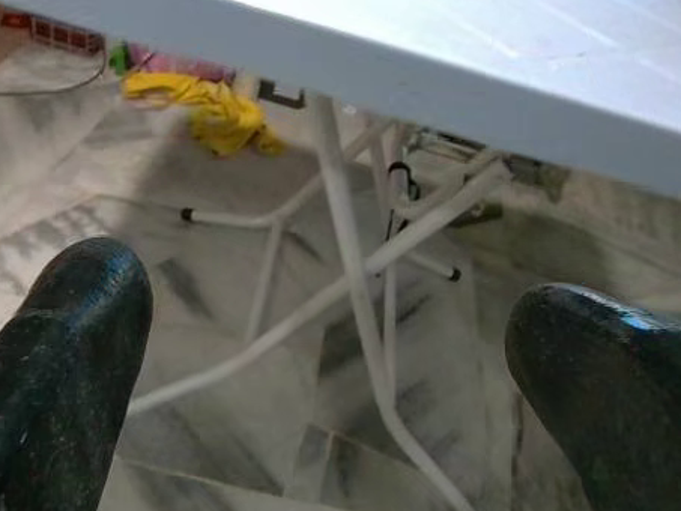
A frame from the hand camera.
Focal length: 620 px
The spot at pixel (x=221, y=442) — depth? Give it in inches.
36.0 in
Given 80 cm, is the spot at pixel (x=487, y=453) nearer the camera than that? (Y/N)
N
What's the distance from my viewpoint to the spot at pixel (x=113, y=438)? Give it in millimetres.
86 mm
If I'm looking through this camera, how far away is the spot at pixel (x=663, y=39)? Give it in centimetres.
49.2 cm
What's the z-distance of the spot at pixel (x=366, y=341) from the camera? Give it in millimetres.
790 mm
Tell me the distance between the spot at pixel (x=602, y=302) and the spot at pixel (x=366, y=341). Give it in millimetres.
706 mm
